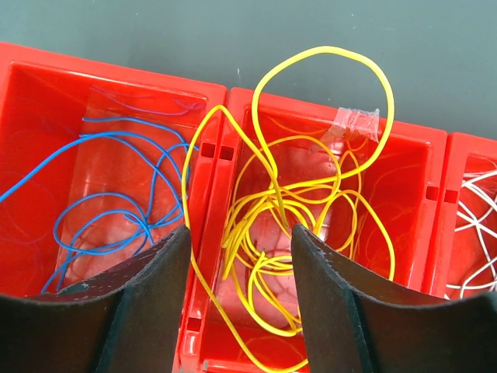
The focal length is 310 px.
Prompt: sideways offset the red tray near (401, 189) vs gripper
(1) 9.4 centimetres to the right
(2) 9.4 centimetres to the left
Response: (1)

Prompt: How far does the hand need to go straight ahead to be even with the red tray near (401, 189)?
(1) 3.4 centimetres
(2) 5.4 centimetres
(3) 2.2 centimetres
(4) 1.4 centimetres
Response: (1)

